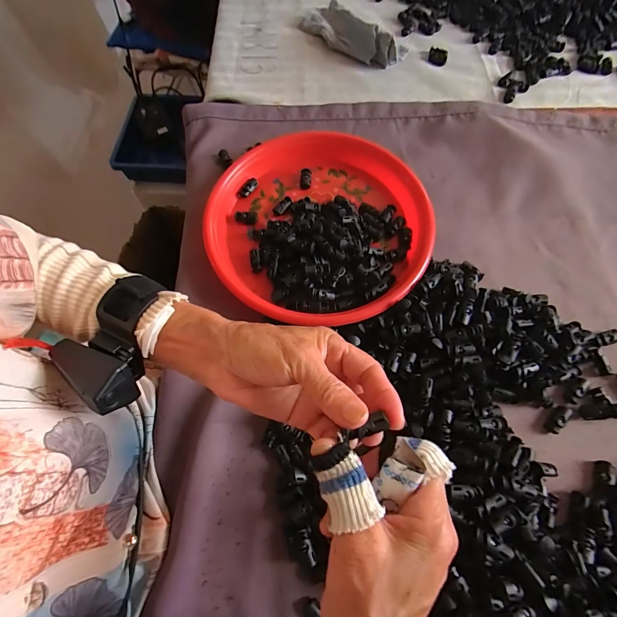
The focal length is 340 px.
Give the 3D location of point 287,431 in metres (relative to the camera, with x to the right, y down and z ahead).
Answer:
(-0.020, 0.113, 0.317)

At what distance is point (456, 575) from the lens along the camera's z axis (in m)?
0.259

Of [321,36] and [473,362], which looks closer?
[473,362]

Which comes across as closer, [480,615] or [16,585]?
[16,585]

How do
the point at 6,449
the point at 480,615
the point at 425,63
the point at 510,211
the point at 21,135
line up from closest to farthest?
the point at 6,449 < the point at 480,615 < the point at 510,211 < the point at 425,63 < the point at 21,135

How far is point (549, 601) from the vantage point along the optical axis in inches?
10.00

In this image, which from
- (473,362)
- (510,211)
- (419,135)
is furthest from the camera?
(419,135)

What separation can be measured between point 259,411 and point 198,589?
0.183m

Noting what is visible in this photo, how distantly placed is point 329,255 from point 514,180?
0.265m

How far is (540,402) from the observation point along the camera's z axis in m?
0.346

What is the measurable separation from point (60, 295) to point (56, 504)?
0.141 meters

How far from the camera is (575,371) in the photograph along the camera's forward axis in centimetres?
35.0

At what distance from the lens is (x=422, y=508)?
7.20 inches

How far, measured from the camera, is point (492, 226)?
1.388ft

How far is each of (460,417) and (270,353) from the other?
0.202 m

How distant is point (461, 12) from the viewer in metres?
0.567

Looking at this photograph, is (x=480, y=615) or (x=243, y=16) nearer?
(x=480, y=615)

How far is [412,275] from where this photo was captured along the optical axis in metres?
0.368

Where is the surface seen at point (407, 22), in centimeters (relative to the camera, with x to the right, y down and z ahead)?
(16.1, -46.7, 56.4)

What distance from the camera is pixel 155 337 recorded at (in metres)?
0.239

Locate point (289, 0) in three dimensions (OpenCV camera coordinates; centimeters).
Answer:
(-3.5, -53.9, 59.6)

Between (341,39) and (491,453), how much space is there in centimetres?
59.5

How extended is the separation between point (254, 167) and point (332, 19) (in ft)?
1.080
